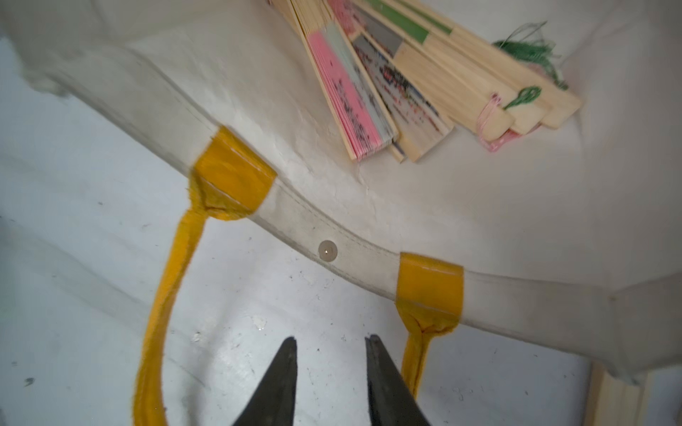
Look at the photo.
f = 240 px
Give the horizontal offset in the image from the fingertips to the folding fans near (x=425, y=85). In m, please.

right by 0.070

What depth would a depth sensor at the camera report for the folding fans near (x=425, y=85) (m)? Digits only.

0.186

